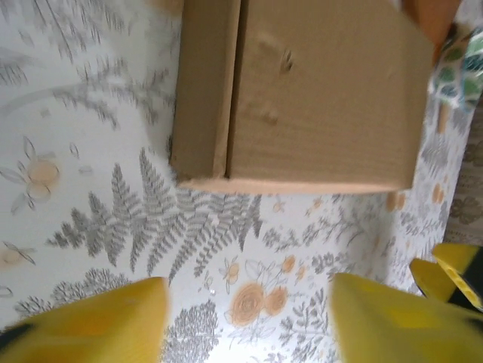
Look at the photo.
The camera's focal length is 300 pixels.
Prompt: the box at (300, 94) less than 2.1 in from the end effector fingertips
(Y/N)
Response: N.

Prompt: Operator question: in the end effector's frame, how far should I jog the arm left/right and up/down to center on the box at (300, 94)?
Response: 1.3 in to the right, then 1.6 in up.

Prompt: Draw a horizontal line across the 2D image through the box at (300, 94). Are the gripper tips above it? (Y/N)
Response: N.

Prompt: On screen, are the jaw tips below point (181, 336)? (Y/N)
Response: N.

